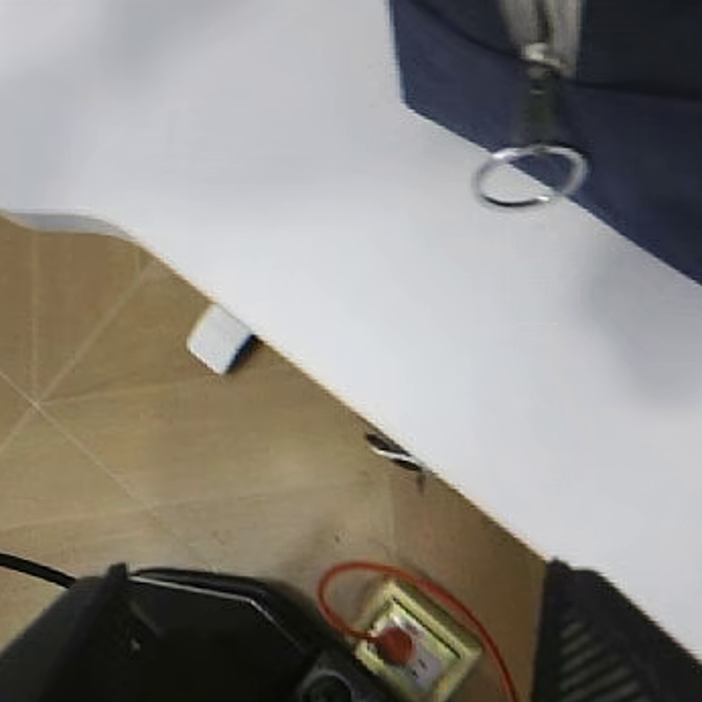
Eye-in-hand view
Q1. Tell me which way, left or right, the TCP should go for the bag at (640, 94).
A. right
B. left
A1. A

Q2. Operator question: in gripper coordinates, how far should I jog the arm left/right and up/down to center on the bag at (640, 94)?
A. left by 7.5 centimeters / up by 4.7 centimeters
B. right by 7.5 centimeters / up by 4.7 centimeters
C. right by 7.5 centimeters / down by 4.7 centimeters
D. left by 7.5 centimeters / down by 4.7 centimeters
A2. B

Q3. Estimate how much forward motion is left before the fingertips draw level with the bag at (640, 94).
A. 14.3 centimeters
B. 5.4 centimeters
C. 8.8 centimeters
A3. A

